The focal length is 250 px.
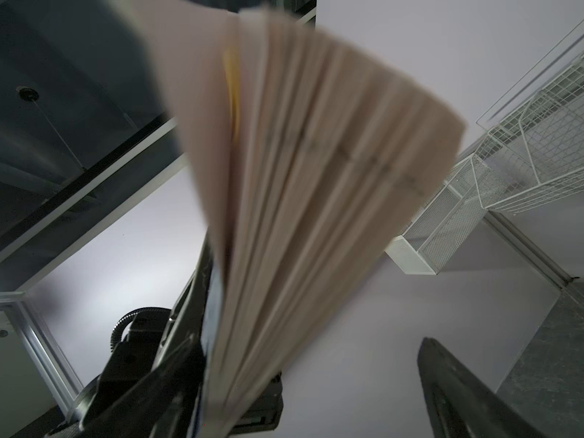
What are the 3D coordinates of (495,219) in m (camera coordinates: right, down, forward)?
(0.566, 0.001, 0.640)

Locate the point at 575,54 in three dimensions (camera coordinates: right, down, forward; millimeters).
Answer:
(401, -218, 308)

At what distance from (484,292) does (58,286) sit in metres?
1.075

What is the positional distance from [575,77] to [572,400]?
0.497m

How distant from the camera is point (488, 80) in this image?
428 mm

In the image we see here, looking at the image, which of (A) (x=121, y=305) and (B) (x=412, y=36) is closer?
(B) (x=412, y=36)

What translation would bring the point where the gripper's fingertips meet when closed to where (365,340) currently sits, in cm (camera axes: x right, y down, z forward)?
(17.5, 22.9, 50.1)

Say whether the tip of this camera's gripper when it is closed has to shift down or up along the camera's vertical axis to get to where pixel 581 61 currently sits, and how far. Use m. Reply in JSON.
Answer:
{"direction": "up", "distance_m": 0.254}

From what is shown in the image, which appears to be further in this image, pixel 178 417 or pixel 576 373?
pixel 576 373

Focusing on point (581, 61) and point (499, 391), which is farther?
point (499, 391)

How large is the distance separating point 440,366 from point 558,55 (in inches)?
19.79

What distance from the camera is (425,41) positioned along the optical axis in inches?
19.26

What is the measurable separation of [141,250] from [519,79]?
0.888m

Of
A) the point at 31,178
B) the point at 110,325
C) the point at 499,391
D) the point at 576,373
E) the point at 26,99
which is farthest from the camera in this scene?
the point at 31,178

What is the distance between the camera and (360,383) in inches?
22.56

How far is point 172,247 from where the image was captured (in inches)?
26.91

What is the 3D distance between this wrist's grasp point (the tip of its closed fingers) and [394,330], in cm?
59.6

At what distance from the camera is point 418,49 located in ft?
1.675

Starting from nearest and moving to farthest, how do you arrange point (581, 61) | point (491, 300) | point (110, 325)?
point (581, 61) → point (491, 300) → point (110, 325)

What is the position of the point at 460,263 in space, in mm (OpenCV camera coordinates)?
(452, 111, 628)

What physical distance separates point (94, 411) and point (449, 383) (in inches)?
6.37

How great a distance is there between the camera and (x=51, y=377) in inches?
23.77

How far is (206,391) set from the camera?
0.291ft

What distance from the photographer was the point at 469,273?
61.8 centimetres

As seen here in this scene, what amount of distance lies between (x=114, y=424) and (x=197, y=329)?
0.221ft

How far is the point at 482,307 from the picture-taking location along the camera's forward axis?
1.942 feet

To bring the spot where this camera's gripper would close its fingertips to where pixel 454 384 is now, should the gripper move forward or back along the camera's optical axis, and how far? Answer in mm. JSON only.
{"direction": "back", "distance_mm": 26}
